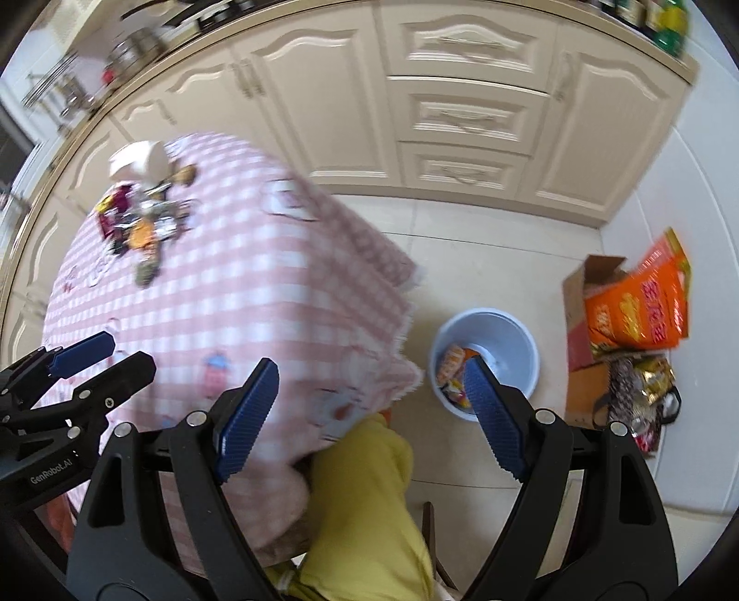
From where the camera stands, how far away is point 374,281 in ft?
0.970

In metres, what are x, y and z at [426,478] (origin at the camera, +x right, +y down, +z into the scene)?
(0.162, 0.569, 0.686)

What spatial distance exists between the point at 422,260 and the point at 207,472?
941 mm

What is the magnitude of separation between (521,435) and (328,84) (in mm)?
824

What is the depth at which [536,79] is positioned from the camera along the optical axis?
1.495ft

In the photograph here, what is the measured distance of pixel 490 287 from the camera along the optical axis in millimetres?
879

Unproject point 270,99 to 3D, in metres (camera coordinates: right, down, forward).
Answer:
(-0.303, -0.557, 0.687)

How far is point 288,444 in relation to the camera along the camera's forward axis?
0.477 feet

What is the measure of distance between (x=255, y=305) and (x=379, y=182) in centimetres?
90.4

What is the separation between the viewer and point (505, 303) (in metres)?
0.850

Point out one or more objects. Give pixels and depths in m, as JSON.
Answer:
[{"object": "yellow-clad leg", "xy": [365, 499], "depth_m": 0.275}, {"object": "pale blue bin", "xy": [508, 333], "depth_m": 0.619}]

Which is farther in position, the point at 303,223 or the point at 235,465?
the point at 303,223

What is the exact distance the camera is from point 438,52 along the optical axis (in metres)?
0.480

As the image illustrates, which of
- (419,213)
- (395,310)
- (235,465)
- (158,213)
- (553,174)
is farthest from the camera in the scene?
(419,213)

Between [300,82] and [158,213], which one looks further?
[300,82]

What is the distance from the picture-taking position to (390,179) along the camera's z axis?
962 mm

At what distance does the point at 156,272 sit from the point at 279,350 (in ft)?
0.515

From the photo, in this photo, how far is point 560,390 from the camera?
70.6 cm
